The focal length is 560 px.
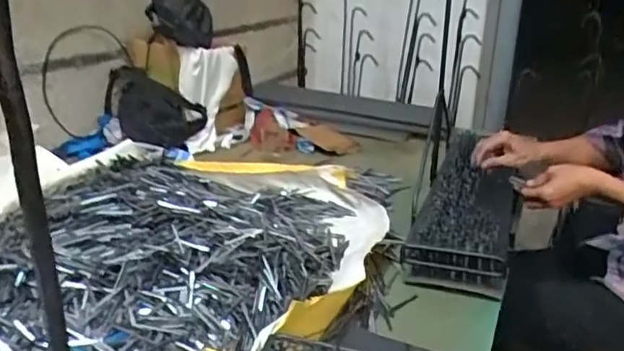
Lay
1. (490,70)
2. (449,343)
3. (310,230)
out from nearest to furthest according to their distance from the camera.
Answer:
(449,343) → (310,230) → (490,70)

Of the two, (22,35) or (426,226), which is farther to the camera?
(22,35)

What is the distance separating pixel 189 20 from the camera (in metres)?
1.48

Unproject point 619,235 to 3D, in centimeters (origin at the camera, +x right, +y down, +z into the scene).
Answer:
(58.3, 11.4, 106.2)

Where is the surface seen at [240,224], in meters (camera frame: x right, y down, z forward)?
(-0.116, 0.081, 0.917)

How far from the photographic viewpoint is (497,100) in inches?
105.55

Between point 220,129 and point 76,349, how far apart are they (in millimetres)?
953

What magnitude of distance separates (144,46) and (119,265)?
879 millimetres

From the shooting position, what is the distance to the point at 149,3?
1.47 metres

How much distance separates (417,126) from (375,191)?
0.48 metres

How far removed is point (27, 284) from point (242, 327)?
0.30 m

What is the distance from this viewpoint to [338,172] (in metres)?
1.12

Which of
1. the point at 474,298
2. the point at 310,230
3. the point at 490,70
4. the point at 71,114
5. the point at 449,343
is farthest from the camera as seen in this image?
the point at 490,70

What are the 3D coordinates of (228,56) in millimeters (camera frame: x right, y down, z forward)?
(-225, -321, 1514)

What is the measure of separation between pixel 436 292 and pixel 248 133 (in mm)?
856

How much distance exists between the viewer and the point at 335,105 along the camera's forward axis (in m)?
1.62

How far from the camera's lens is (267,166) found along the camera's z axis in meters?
1.13

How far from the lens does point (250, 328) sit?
710 mm

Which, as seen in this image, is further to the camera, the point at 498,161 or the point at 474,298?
the point at 498,161

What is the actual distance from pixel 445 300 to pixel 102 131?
1046 mm

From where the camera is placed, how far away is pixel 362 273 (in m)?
0.83

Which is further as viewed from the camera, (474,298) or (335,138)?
(335,138)

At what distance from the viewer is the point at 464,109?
218.0cm
